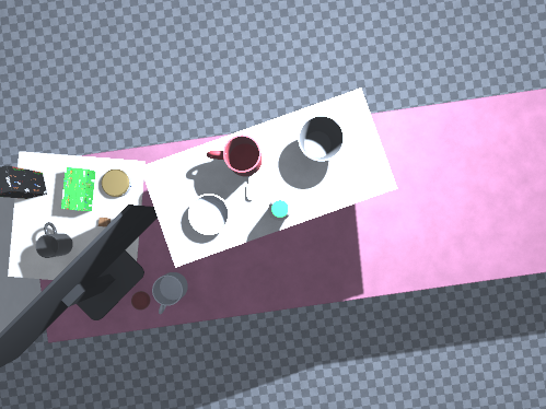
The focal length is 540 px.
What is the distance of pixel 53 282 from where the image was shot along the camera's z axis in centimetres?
115.9

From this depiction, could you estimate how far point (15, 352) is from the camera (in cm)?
143.8

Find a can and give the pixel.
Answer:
(116, 183)

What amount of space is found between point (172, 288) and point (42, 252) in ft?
1.287

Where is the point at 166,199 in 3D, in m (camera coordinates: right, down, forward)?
(-0.213, -0.010, 1.072)

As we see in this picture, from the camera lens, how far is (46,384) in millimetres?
2406

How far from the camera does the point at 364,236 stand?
1.642m

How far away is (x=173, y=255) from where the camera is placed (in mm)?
1069

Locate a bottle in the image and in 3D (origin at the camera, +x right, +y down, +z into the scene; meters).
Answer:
(279, 209), at (0.012, 0.009, 0.944)

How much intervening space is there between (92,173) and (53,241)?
0.801 feet

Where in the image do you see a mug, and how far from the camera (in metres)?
(50, 244), 1.636 metres

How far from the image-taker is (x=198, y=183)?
1.073 metres

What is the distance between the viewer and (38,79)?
2441 millimetres

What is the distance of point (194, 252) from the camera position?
1.069 metres

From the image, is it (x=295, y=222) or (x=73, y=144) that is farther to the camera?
(x=73, y=144)

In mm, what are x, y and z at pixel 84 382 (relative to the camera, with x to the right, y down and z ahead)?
(-849, 802, 2405)

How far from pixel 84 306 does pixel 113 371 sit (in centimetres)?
90.7

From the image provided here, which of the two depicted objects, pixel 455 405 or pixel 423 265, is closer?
pixel 423 265

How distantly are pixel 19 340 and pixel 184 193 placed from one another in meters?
0.649

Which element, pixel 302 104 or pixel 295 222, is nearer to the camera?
pixel 295 222

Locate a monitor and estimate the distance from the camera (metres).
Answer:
(69,292), 1.359 metres
